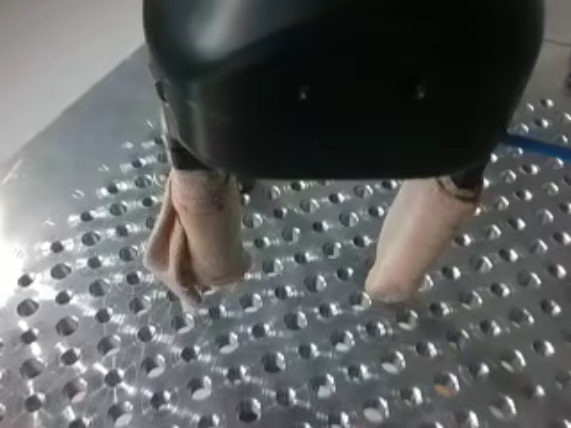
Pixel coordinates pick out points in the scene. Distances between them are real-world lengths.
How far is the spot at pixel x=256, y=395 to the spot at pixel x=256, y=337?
It's about 0.023 m.
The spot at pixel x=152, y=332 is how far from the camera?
0.212 m from the camera.
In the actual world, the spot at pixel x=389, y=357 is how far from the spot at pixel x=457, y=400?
It's about 0.028 m.
